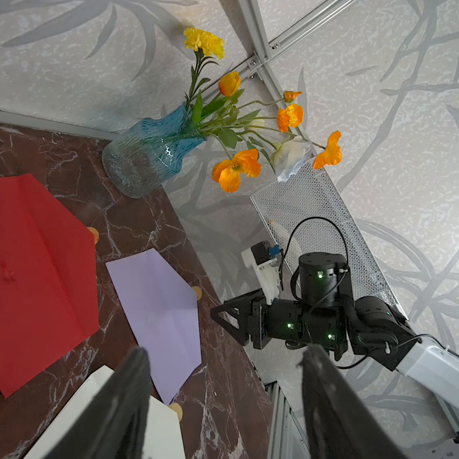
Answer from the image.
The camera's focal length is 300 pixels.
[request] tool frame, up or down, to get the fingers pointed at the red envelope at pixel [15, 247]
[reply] Down.
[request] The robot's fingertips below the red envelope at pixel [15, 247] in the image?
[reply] Yes.
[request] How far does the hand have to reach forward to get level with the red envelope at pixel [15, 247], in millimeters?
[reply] 225 millimeters.
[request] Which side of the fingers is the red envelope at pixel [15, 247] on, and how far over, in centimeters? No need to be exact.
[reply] 25 centimeters left.
